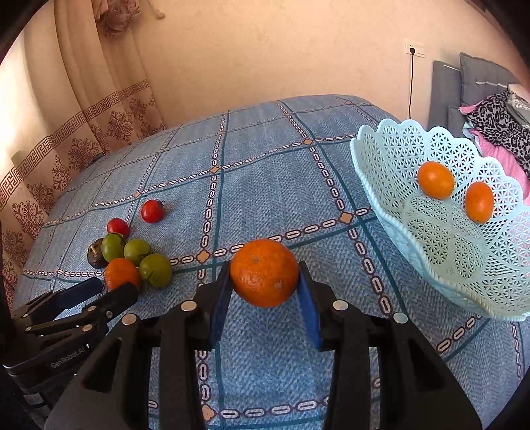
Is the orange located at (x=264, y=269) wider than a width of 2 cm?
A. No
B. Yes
B. Yes
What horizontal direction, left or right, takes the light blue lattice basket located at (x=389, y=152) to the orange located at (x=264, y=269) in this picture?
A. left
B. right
A. left
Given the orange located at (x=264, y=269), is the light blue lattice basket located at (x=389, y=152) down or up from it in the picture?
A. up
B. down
A. up
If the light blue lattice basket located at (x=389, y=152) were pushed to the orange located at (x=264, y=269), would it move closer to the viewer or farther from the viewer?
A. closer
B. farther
A. closer
